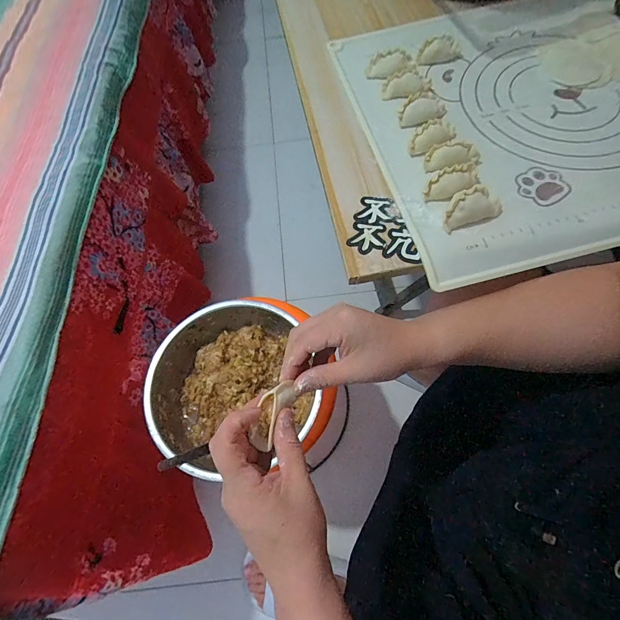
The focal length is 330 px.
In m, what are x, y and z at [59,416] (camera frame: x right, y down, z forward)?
(-0.302, 0.128, 0.402)

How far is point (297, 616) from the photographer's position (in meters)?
0.217

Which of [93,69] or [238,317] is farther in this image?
[93,69]

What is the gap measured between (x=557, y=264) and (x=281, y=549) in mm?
341

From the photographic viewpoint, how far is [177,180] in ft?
2.666

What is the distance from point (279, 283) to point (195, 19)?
34.62 inches

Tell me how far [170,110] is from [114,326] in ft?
1.873

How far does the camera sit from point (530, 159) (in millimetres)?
358

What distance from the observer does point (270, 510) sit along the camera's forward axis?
0.225m

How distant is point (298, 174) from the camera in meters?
1.043

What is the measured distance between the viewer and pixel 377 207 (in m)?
0.350

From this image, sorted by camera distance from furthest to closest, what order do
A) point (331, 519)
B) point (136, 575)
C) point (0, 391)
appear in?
1. point (331, 519)
2. point (136, 575)
3. point (0, 391)

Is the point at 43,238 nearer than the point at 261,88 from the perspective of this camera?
Yes

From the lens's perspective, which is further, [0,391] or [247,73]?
[247,73]

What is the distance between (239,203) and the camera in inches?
40.48

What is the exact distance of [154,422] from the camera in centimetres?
42.7

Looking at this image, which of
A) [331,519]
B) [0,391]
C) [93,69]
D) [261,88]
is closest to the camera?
[0,391]

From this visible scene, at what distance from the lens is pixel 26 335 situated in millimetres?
375

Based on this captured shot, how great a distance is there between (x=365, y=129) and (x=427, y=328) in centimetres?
25.5

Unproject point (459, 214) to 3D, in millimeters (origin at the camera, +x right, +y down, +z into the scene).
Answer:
(144, -92, 321)

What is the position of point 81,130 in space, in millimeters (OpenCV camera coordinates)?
(-354, -277, 516)

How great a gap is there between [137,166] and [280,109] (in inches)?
31.16

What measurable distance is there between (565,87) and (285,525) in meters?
0.549
